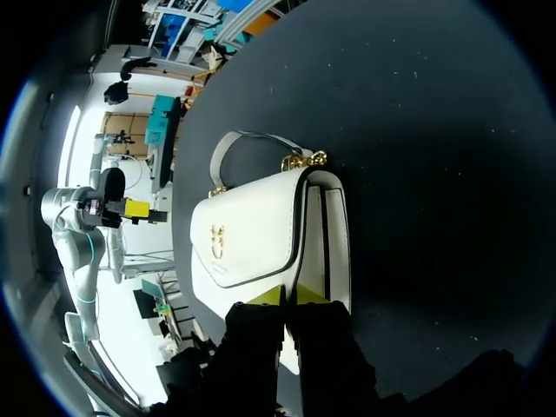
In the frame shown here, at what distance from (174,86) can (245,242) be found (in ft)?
12.167

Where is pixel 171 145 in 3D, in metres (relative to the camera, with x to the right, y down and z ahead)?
(-0.829, -0.501, 1.052)

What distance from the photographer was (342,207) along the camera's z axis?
121 millimetres

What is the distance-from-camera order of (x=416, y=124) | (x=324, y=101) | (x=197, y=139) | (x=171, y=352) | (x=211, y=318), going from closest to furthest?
(x=416, y=124) → (x=324, y=101) → (x=211, y=318) → (x=197, y=139) → (x=171, y=352)

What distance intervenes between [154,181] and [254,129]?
1623mm

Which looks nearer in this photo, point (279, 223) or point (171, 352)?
point (279, 223)

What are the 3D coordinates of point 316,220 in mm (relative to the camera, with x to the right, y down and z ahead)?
(19, 3, 119)

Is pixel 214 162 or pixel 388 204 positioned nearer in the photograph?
pixel 388 204

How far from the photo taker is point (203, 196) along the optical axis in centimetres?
32.9

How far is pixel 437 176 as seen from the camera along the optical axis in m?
0.082

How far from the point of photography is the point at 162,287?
5.140ft

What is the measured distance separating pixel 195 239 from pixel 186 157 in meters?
0.371

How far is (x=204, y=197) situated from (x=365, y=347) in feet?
1.107

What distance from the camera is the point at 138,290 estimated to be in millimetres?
2085

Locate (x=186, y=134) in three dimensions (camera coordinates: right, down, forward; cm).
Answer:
(-33.1, -26.6, 49.2)

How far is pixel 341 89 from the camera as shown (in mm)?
124

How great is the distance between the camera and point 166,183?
1.067 m

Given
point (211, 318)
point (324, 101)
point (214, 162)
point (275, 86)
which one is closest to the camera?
point (324, 101)

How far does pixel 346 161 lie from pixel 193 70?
3.673m

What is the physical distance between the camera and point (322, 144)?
0.464ft

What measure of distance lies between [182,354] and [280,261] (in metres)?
2.804

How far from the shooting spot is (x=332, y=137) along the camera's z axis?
0.135 meters

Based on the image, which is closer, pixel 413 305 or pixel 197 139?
pixel 413 305
